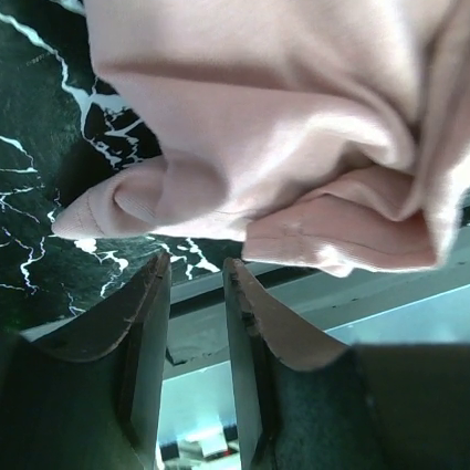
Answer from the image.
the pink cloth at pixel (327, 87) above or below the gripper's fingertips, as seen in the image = Above.
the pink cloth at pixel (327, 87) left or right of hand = Right.
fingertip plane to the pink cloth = 27mm.
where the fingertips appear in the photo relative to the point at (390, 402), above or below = Above.
